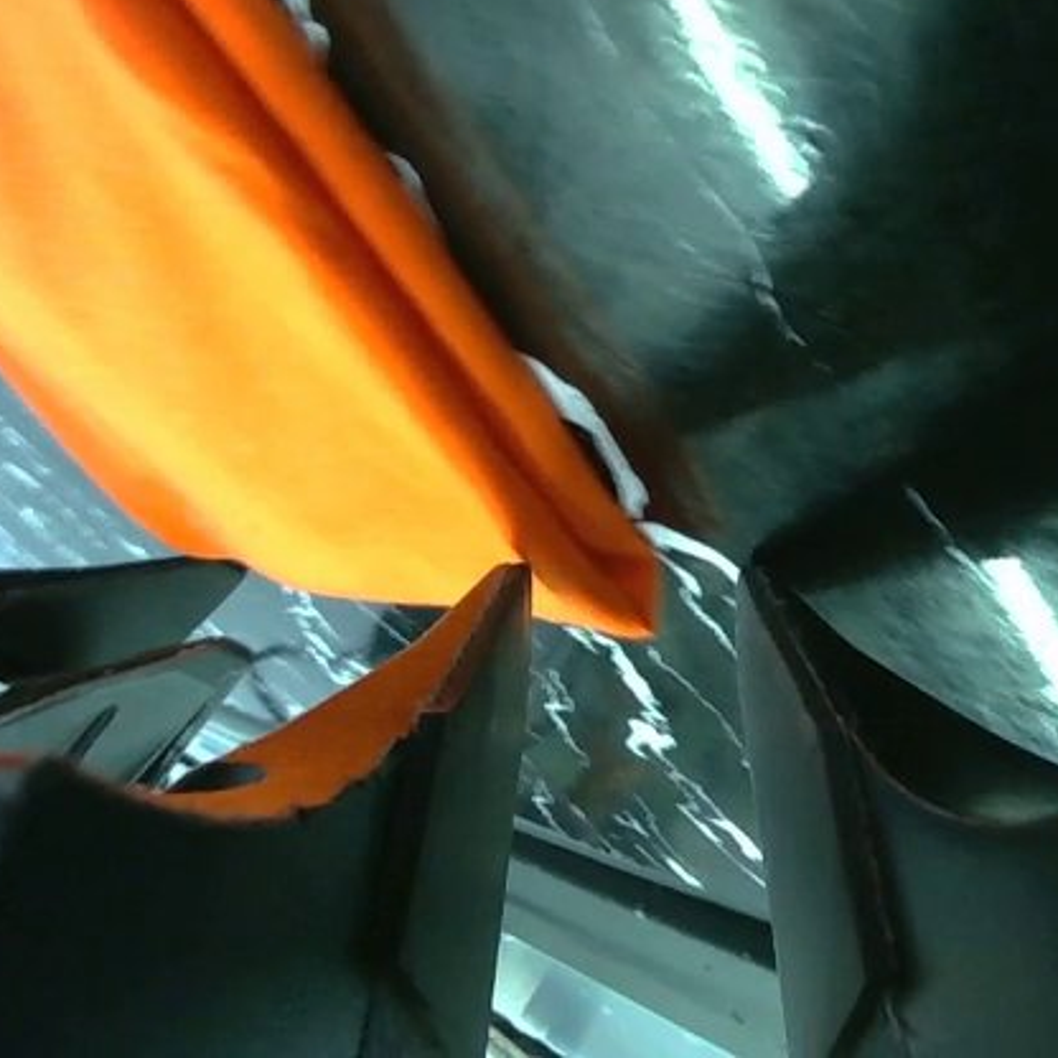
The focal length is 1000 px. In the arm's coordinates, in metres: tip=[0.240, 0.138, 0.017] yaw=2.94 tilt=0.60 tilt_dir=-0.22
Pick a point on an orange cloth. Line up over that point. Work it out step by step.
Orange cloth: pixel (82, 123)
Spot straight below the gripper: (671, 539)
Offset right in the image ~ -0.087 m
Offset up in the image ~ 0.053 m
Image right, in the arm's axes = (cos(yaw), sin(yaw)) = (cos(2.94), sin(2.94)) = (-0.980, 0.200)
Image up, in the arm's axes = (-sin(yaw), cos(yaw)) = (-0.200, -0.980)
Move = offset right * image right + offset up * image up = -0.087 * (-0.980, 0.200) + 0.053 * (-0.200, -0.980) = (0.075, -0.069) m
Target = tip + move = (0.240, 0.138) + (0.075, -0.069) = (0.315, 0.069) m
Length of the move = sqrt(0.075**2 + (-0.069)**2) = 0.102 m
Lined up before moving (within 0.02 m)? 0.102 >= 0.02, so no
